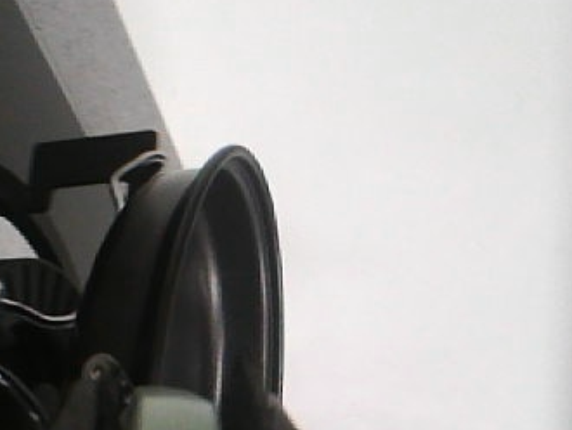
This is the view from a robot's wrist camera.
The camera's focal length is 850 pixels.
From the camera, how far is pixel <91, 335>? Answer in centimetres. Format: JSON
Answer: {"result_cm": 19.1}
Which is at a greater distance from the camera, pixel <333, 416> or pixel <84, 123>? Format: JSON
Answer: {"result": "pixel <333, 416>"}
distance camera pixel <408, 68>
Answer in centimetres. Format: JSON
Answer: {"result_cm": 47.8}
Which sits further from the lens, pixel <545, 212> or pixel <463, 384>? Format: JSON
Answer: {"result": "pixel <463, 384>"}
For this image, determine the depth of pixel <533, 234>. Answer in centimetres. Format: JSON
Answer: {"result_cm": 57.6}
